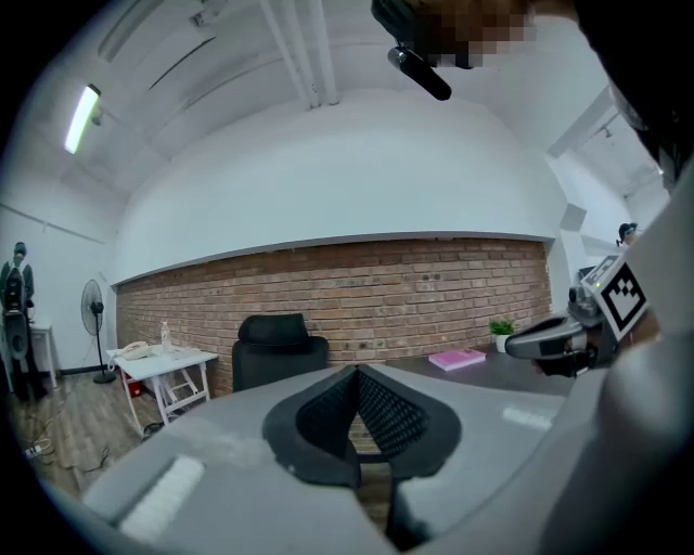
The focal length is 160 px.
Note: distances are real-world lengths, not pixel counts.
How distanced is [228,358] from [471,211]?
5.698ft

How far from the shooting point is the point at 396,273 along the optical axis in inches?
34.48

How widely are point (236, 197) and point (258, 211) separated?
0.251 metres

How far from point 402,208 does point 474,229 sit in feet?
1.353

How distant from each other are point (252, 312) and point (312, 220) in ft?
2.174

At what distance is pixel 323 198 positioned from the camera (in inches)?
32.44

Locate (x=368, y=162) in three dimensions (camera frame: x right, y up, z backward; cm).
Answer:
(11.3, 68.9, -83.1)

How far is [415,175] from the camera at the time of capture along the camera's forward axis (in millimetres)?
793

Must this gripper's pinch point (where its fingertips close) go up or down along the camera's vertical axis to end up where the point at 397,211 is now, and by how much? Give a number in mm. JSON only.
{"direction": "up", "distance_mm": 400}

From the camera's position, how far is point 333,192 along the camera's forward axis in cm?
82.3

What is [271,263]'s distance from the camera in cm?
94.6

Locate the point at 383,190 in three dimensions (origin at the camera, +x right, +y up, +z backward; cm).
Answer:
(18.4, 47.9, -79.9)

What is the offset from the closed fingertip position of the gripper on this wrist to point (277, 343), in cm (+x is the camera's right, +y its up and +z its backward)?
(-34.6, -24.6, -59.8)

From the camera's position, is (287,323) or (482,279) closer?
(287,323)

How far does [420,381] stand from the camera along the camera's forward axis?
8.2cm

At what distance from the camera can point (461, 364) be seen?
0.573 m

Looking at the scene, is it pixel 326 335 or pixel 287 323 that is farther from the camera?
pixel 326 335

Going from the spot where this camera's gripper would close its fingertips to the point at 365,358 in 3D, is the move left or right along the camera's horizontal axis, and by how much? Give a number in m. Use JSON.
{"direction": "right", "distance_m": 0.084}

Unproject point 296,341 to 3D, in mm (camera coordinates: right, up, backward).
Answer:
(-242, -289, -712)

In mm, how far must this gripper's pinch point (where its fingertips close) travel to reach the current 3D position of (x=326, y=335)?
799

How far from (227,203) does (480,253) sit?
167.5 centimetres

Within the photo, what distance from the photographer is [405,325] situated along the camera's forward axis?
0.831 m

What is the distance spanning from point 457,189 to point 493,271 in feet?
1.806

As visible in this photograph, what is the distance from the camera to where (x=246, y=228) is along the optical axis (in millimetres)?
850
